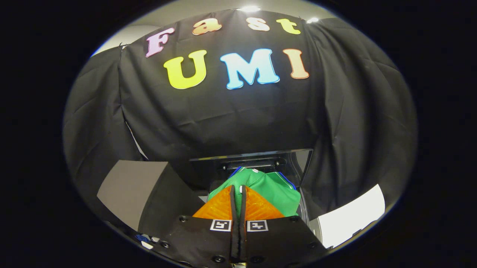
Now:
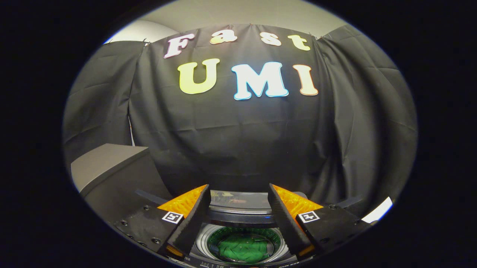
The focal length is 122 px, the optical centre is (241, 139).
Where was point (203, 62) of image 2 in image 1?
[189, 55]
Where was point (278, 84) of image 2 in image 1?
[268, 70]
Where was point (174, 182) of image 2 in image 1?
[187, 173]
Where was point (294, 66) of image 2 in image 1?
[284, 51]
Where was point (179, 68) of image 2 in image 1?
[165, 65]
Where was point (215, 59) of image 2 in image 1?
[202, 51]
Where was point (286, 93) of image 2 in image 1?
[277, 79]
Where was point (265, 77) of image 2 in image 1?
[256, 65]
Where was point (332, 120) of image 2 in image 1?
[322, 103]
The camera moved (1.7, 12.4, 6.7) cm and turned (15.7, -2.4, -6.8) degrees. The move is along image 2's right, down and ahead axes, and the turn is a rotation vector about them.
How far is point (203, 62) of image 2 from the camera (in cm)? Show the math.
Match in image 1: (189, 55)
Lens distortion: too large to triangulate
Depth by eye ≈ 68.8 cm
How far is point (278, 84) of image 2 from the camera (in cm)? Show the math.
Match in image 1: (268, 70)
Lens distortion: too large to triangulate
Depth by eye ≈ 72.3 cm
